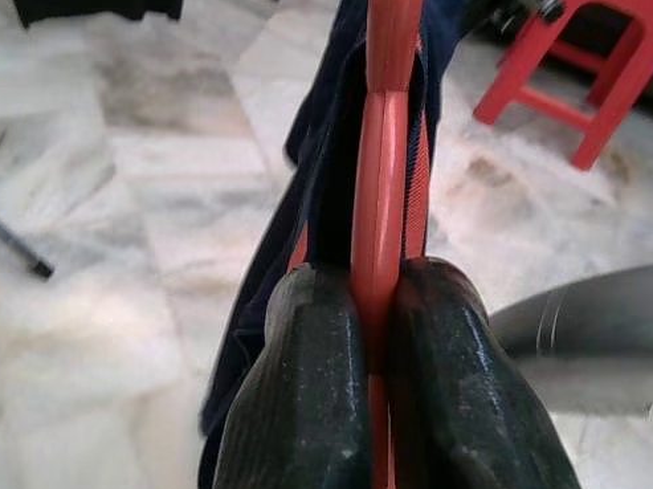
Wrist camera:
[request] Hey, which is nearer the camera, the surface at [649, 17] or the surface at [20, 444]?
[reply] surface at [20, 444]
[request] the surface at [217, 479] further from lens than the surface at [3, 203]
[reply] No.
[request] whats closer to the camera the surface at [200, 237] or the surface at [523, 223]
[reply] surface at [200, 237]
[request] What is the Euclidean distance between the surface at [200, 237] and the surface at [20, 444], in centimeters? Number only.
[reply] 44.8
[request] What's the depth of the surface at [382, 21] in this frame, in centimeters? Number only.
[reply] 8.7
